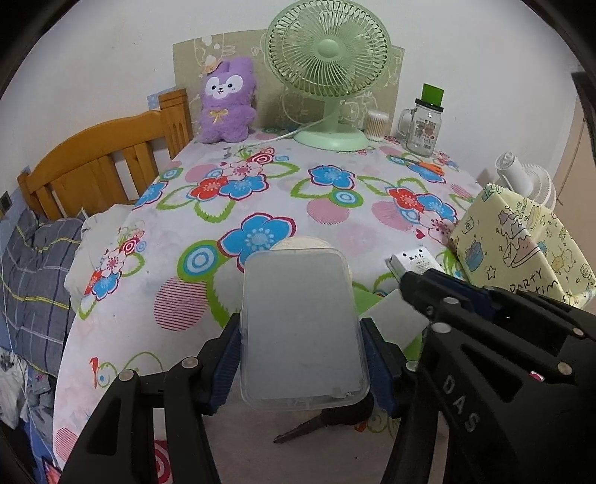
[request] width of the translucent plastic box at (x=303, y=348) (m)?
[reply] 0.055m
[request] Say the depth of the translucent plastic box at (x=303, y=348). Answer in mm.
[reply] 96mm
